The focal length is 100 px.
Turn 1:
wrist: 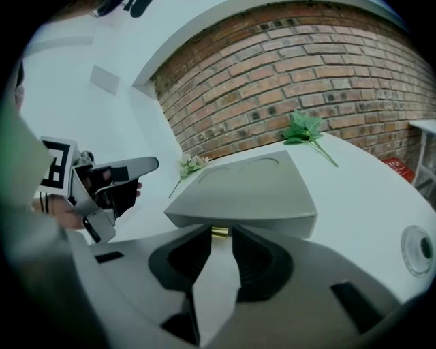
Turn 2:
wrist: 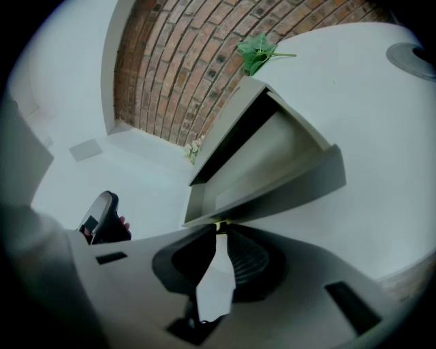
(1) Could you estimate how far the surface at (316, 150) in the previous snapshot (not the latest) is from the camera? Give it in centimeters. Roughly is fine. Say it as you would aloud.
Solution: Twenty-four centimetres.
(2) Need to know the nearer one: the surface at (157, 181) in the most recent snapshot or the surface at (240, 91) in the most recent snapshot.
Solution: The surface at (240, 91) in the most recent snapshot.
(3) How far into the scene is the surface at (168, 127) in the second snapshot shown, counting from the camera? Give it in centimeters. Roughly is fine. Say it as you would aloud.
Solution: Fifty-eight centimetres.
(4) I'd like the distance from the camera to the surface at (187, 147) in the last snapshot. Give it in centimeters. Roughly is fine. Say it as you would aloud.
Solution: Fifty-six centimetres.
